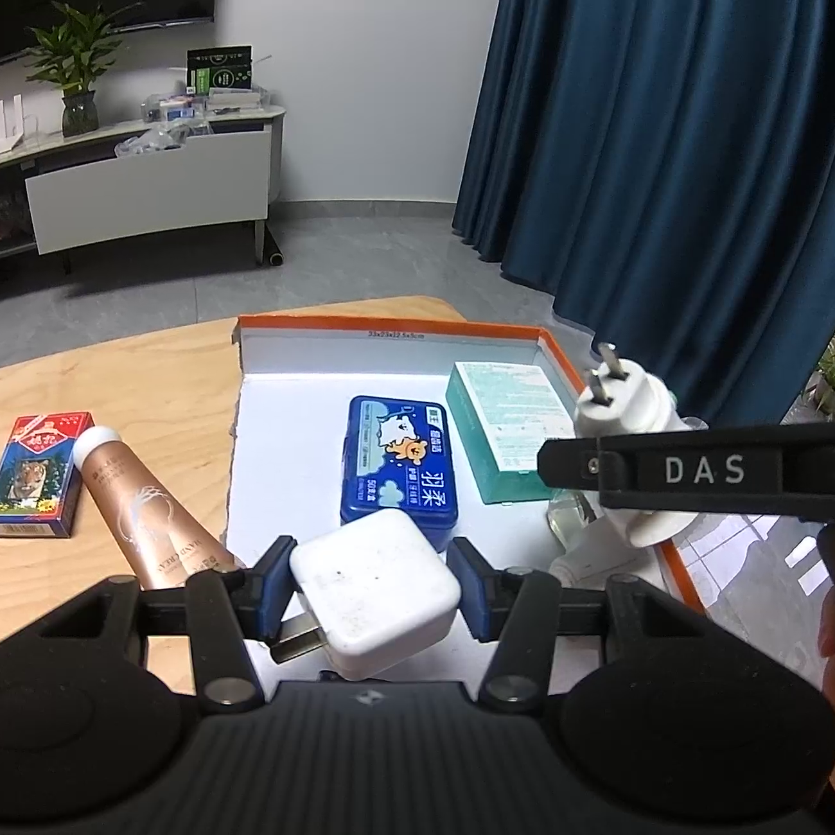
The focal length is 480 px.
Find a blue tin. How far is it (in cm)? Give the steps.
Location: (397, 462)
Edge pixels: (343, 467), (454, 478)
Span in pixels = √((454 - 343)² + (478 - 467)²) = 112 px
Actual span ≈ 5.8 cm
Depth = focal length × actual span / span in pixels = 480 × 5.8 / 112 = 24.9 cm
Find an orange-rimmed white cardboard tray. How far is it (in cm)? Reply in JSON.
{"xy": [304, 367], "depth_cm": 33.9}
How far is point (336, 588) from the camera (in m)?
0.125
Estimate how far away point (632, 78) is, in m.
0.793
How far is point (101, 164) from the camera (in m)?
0.844
